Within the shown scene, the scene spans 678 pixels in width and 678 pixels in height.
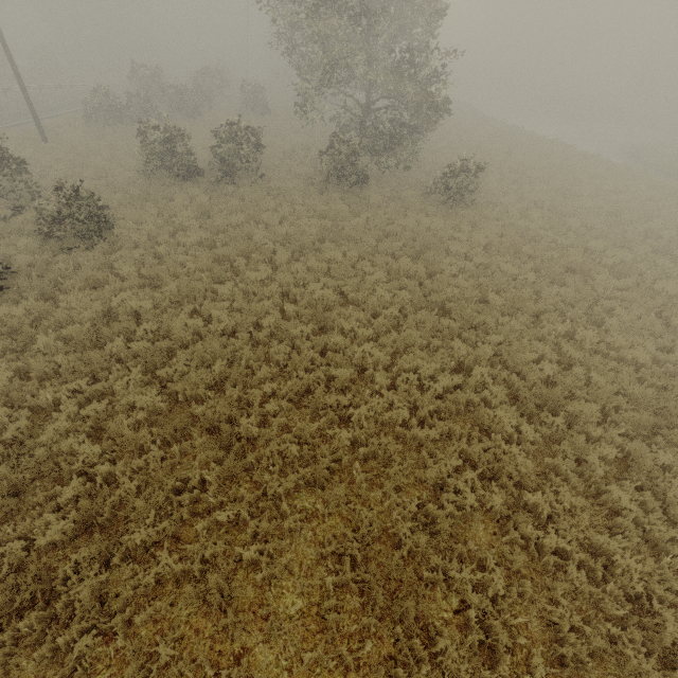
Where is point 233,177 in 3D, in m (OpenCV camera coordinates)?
(-5.55, -8.50, 17.84)

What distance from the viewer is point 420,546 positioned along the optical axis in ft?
18.4

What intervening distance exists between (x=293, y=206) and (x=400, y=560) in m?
14.6

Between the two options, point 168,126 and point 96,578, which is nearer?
point 96,578

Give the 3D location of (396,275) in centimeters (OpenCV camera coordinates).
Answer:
(202, -221, 1188)

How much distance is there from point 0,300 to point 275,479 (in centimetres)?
947

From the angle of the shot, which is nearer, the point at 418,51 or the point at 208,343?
the point at 208,343

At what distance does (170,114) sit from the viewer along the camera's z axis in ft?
90.0

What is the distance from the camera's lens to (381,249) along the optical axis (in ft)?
42.3

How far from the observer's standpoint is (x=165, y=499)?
6.01 metres

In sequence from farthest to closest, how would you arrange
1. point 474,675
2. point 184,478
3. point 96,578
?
point 184,478, point 96,578, point 474,675

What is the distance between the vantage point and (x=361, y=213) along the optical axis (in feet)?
51.5

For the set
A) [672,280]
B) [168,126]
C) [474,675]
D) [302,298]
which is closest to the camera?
[474,675]

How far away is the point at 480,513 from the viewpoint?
6184mm

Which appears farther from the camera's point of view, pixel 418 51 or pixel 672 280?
pixel 418 51

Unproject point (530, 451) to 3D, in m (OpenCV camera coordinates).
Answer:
(4.03, 2.38, 7.14)

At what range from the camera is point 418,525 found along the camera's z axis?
606cm

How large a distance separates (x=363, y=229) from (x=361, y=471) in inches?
410

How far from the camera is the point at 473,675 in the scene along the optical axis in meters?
4.67

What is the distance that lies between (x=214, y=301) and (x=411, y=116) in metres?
14.3
